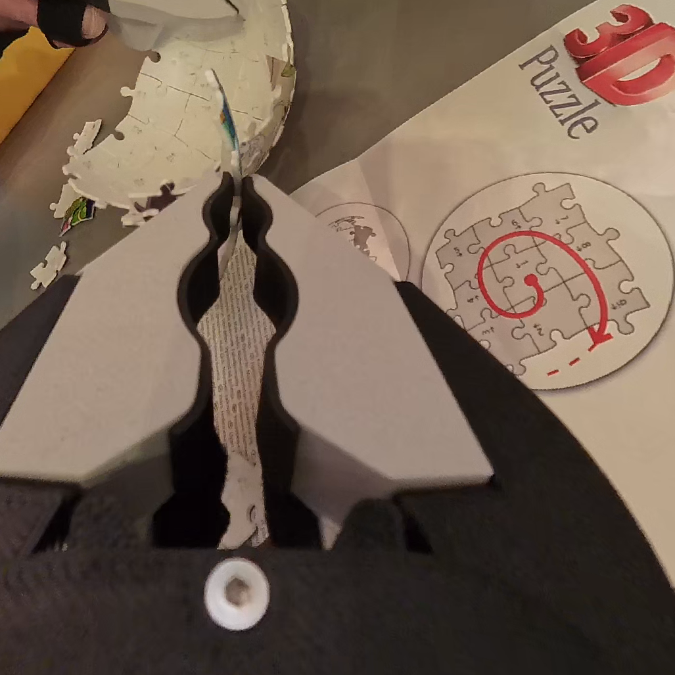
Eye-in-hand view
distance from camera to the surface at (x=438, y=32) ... 20.3 cm.
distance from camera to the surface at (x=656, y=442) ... 14.4 cm.
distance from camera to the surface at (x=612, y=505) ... 7.4 cm.
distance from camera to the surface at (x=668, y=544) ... 13.9 cm.
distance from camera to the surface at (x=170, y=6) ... 19.4 cm.
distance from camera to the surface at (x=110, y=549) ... 5.5 cm.
